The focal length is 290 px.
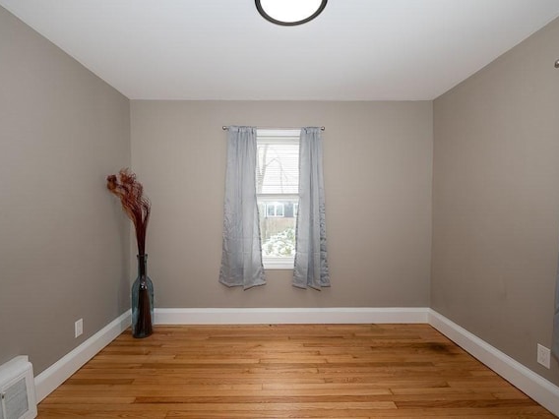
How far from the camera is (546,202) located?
1.89 metres

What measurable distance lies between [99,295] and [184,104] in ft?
6.94

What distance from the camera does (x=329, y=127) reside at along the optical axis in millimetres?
3207

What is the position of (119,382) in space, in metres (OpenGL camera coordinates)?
(-1.20, -1.29, -2.13)

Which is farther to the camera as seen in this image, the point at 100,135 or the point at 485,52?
the point at 100,135

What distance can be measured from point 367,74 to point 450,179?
135 centimetres

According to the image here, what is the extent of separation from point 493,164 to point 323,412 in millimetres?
2263

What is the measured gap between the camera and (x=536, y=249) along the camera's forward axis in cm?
197

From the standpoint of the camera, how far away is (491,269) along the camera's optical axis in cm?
236

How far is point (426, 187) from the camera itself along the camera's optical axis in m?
3.23

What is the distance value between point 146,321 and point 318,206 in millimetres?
2123

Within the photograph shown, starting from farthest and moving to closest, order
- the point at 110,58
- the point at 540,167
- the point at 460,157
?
the point at 460,157
the point at 110,58
the point at 540,167

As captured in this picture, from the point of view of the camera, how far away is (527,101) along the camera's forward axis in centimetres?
202

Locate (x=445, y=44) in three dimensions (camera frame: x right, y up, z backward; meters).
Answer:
(1.22, 1.21, -2.10)

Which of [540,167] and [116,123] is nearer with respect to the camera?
[540,167]

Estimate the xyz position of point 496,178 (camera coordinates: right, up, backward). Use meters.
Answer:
(1.74, 0.25, -2.30)

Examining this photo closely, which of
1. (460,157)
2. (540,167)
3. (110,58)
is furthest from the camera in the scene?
(460,157)

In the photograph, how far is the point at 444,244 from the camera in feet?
9.86

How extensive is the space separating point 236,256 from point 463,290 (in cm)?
226

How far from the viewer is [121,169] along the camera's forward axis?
2.96 metres

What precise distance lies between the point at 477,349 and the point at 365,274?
1.16 meters

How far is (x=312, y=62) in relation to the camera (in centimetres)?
236
